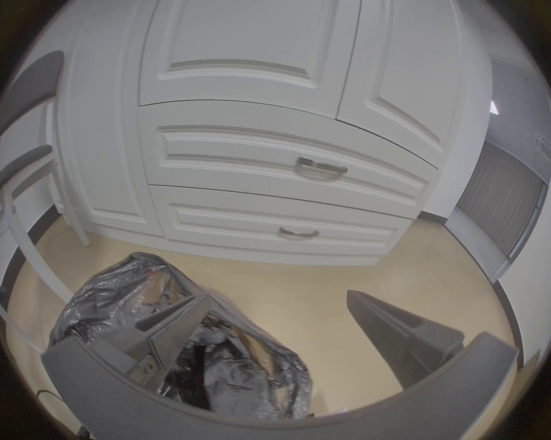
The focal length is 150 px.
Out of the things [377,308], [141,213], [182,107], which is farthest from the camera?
[141,213]

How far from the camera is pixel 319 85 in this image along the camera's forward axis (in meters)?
0.20

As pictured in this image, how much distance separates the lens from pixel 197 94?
0.20 m

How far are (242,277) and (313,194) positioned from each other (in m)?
0.33

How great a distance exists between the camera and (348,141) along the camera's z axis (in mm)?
259

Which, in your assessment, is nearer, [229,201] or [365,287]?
[229,201]

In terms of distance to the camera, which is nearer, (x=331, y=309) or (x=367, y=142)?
(x=367, y=142)

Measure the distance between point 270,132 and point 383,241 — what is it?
0.50 meters

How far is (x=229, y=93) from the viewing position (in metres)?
0.20

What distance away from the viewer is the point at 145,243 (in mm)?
424

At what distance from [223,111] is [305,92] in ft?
0.49

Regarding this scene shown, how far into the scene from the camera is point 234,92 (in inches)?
8.02

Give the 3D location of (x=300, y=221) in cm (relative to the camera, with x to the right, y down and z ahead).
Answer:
(6.5, 0.2, 38.1)

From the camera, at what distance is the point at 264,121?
0.776ft

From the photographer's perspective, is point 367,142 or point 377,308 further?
point 367,142

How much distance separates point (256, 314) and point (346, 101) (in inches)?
20.81

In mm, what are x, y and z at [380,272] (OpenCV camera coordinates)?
(449, 224, 536)

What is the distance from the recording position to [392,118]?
0.740 ft

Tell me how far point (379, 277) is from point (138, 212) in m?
0.89

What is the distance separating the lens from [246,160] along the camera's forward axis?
0.28 m

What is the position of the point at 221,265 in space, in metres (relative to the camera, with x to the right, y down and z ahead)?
(-0.177, 0.147, 0.459)

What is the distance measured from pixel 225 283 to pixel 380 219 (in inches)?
19.71

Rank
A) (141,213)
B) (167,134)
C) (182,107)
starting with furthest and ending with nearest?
1. (141,213)
2. (167,134)
3. (182,107)
